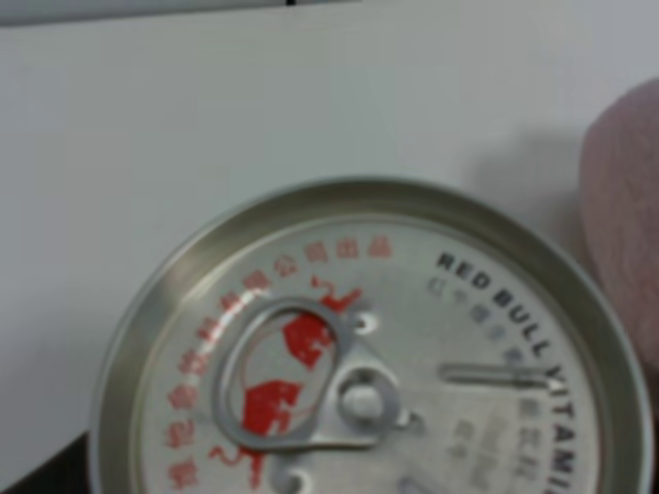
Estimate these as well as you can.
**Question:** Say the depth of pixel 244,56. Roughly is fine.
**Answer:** The estimated depth of pixel 244,56 from the camera is 28 cm.

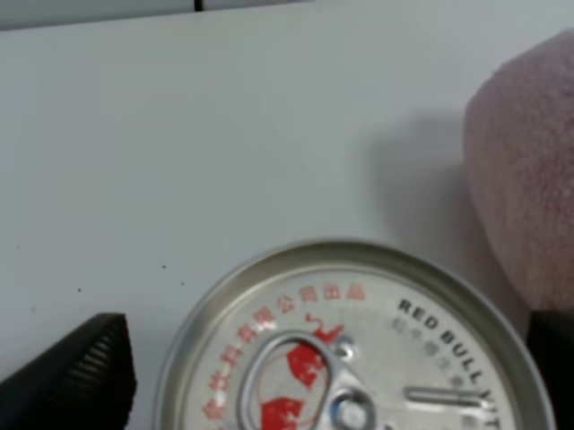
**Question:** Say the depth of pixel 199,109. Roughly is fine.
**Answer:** The estimated depth of pixel 199,109 from the camera is 24 cm.

